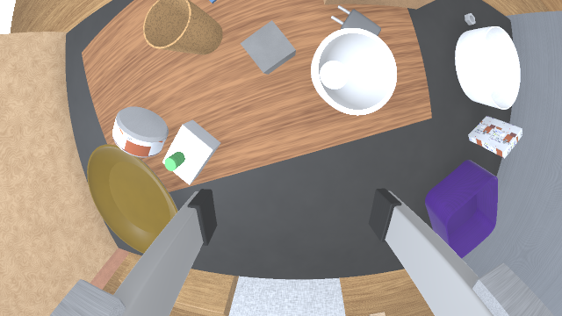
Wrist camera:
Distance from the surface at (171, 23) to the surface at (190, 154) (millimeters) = 178
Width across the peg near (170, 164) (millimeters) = 19
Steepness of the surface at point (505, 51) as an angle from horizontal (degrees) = 89
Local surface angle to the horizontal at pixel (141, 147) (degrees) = 45
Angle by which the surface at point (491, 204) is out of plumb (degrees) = 0
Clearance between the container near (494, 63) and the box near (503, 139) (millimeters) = 30
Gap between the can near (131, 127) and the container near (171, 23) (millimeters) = 110
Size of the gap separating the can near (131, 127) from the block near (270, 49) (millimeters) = 158
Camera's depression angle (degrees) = 68
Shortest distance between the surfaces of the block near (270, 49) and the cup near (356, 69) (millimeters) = 23
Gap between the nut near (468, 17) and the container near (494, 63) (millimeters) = 9
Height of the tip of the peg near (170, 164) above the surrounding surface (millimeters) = 27
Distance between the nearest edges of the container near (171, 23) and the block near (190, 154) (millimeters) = 95
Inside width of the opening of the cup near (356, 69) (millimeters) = 66
